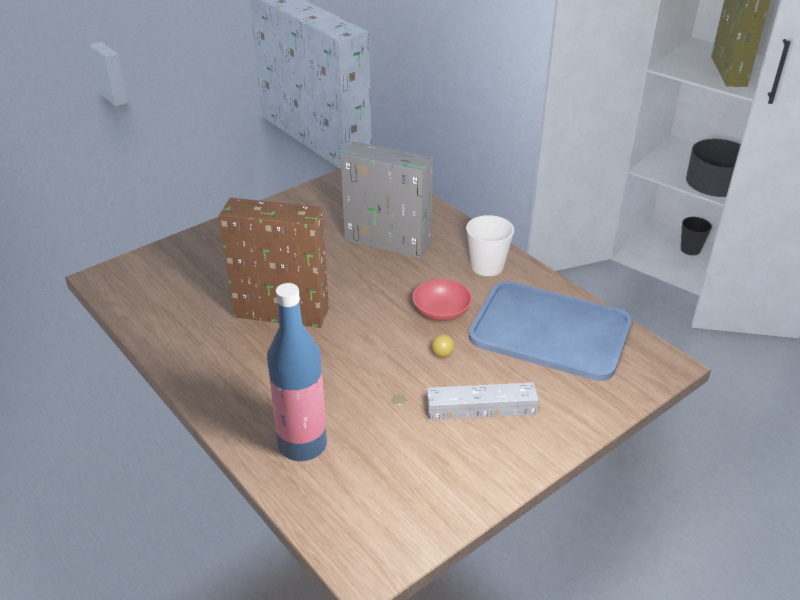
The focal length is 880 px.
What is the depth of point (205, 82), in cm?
382.0
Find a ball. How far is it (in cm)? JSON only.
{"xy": [443, 345], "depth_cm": 149.1}
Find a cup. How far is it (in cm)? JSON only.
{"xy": [489, 252], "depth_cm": 165.2}
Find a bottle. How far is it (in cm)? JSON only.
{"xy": [296, 382], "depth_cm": 123.2}
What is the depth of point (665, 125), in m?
2.70
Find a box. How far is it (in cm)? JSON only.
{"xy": [482, 401], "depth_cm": 138.7}
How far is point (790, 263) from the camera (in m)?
2.35
